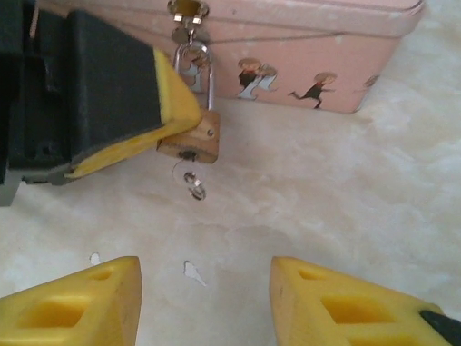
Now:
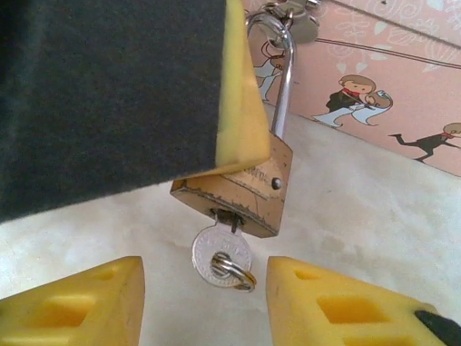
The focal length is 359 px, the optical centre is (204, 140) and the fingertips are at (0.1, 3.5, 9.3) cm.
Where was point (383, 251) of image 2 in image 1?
[288, 174]
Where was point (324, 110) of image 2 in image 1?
[241, 88]
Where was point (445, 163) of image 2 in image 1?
[333, 105]
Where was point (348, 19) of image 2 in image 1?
[222, 25]
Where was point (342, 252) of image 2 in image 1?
[259, 180]
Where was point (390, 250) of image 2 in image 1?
[293, 173]
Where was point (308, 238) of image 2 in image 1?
[235, 175]
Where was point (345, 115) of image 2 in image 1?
[255, 88]
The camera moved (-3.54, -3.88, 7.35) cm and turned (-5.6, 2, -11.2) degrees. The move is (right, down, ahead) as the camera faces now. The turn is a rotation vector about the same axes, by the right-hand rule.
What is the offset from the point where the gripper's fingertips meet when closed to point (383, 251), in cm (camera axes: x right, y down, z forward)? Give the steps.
Match in image 1: (288, 174)
Lens distortion: small
With the camera's turn undone = (288, 174) rotated by (5.6, -2, 11.2) degrees = (270, 153)
Shift in x = 270 - 383 = -113 px
Pixels from centre = 270 - 204 = 66 px
Depth = (focal length × move right - pixels from centre × move ahead) / shift = (359 × (-3.54) - 66 × 7.35) / (-113) = (-1270.86 - 485.1) / (-113) = -1755.96 / (-113) = 15.5 cm
Right of the camera = (x - centre x) × depth / focal length = (383 - 204) × 15.5 / 359 = 7.7 cm
Down from the camera = (y - centre y) × depth / focal length = (251 - 140) × 15.5 / 359 = 4.8 cm
Offset = (right, down, depth) - fingertips = (7.7, 4.8, 15.5) - (0.1, 3.5, 9.3) = (7.6, 1.3, 6.2) cm
Is that point where the fingertips would close? no
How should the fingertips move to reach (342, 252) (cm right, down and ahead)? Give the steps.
Match in image 1: (259, 180)
Lens distortion: small
With the camera's turn undone = (259, 180) rotated by (5.6, -2, 11.2) degrees = (241, 153)
Shift in x = 241 - 342 = -101 px
Pixels from centre = 241 - 204 = 37 px
Depth = (focal length × move right - pixels from centre × move ahead) / shift = (359 × (-3.54) - 37 × 7.35) / (-101) = (-1270.86 - 271.95) / (-101) = -1542.81 / (-101) = 15.3 cm
Right of the camera = (x - centre x) × depth / focal length = (342 - 204) × 15.3 / 359 = 5.9 cm
Down from the camera = (y - centre y) × depth / focal length = (252 - 140) × 15.3 / 359 = 4.8 cm
Offset = (right, down, depth) - fingertips = (5.9, 4.8, 15.3) - (0.1, 3.5, 9.3) = (5.8, 1.3, 6.0) cm
Is that point where the fingertips would close? no
